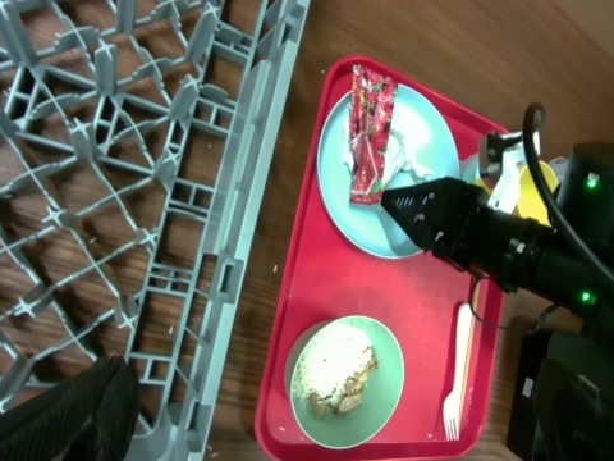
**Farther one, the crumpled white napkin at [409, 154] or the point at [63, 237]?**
the crumpled white napkin at [409, 154]

